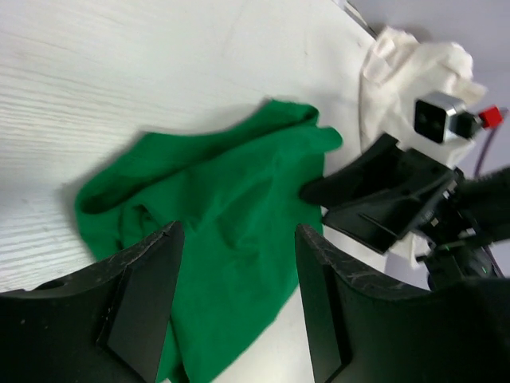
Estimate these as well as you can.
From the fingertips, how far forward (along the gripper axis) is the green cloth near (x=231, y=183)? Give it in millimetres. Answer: ~58 mm
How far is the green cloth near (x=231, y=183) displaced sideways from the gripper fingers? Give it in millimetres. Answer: 7 mm left
